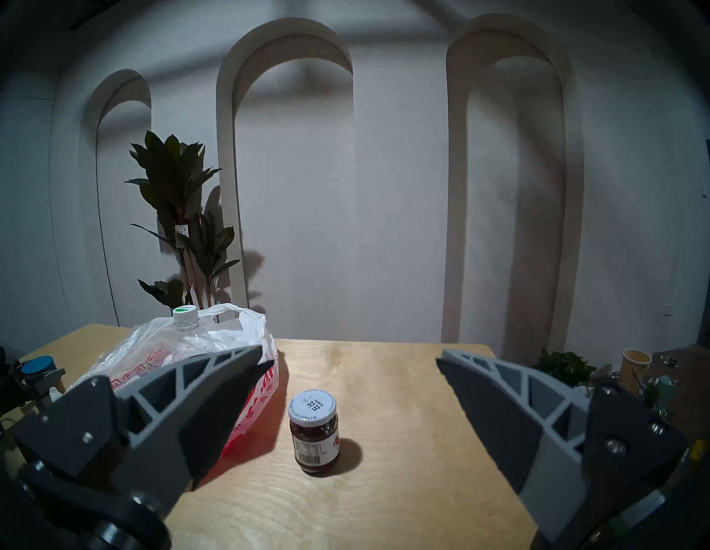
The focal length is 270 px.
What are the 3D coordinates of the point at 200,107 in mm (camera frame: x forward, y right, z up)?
(1433, -889, 992)

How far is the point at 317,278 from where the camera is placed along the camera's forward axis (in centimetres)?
178.4

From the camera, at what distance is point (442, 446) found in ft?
1.11

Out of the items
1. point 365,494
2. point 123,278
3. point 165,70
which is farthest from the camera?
point 123,278

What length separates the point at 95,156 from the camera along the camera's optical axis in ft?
5.74

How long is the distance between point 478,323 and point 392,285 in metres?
0.68

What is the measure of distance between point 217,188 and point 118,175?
1040mm

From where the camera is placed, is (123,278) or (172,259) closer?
(172,259)

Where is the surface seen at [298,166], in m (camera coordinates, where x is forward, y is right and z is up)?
(1.645, -0.330, 0.674)

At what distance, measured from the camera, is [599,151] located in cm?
125.2

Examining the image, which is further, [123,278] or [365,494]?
[123,278]

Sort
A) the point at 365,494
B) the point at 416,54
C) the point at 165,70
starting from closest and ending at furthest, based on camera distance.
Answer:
the point at 365,494
the point at 416,54
the point at 165,70

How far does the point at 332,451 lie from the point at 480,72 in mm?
1980

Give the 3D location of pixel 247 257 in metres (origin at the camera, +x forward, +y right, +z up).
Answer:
(1.814, -0.706, 0.116)

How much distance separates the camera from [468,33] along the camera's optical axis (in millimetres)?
1372

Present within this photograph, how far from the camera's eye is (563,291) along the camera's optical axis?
1540mm

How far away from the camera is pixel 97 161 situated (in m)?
1.77

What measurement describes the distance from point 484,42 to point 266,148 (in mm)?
1511

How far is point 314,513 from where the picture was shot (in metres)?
0.25

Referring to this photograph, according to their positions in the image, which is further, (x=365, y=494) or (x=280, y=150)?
(x=280, y=150)

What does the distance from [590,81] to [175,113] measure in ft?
8.16

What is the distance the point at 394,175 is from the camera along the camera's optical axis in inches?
56.00

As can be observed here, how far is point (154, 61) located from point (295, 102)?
1019 millimetres
